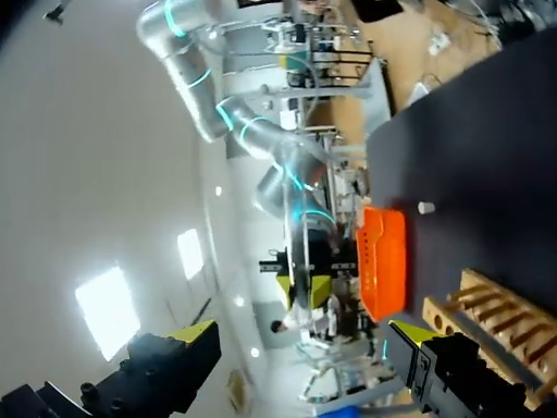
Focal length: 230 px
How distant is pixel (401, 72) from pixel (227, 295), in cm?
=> That's roughly 431.1cm.
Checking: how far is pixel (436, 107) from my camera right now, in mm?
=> Somewhere near 302mm.
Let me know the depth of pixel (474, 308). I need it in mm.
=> Around 182mm.
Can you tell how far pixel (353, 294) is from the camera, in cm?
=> Roughly 471.9cm from the viewpoint.
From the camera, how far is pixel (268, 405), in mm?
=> 3822mm.
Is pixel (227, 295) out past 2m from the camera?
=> Yes
